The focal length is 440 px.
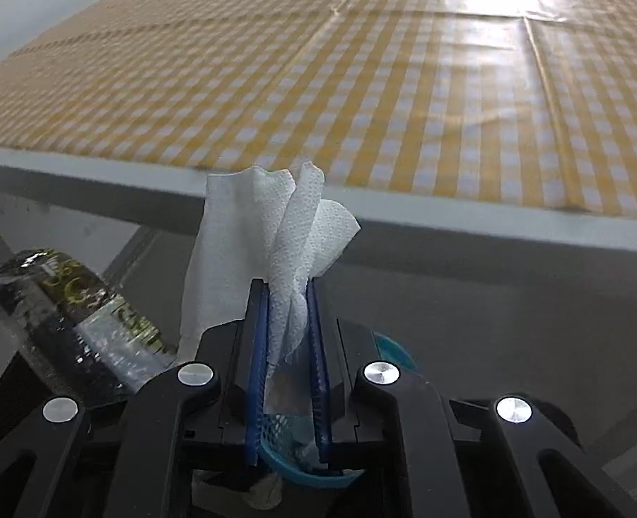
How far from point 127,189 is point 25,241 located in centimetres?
84.5

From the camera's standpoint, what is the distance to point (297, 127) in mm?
248

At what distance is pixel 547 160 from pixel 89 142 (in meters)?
0.297

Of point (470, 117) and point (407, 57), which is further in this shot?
point (407, 57)

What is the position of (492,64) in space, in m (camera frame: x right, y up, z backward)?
(0.129, 0.135, -0.274)

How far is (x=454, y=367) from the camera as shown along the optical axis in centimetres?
91.8

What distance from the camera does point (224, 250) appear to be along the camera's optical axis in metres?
0.143

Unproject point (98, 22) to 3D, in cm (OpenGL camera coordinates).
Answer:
(-34.8, 36.4, -54.8)

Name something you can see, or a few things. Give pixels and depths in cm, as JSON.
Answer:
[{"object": "yellow checked cloth", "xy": [429, 50], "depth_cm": 29.9}, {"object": "crumpled white paper napkin", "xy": [273, 234], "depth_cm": 14.4}]

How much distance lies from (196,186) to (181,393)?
16.3 centimetres

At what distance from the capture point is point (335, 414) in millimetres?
79

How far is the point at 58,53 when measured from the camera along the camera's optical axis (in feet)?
1.560

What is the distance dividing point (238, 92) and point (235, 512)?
800 mm

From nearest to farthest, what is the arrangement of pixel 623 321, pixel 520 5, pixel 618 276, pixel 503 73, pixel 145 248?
pixel 618 276
pixel 503 73
pixel 520 5
pixel 623 321
pixel 145 248

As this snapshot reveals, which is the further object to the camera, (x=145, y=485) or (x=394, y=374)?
(x=394, y=374)

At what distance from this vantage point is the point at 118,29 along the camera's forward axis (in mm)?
493

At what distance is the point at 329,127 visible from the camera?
9.58 inches

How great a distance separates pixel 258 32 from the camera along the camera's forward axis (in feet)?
1.235
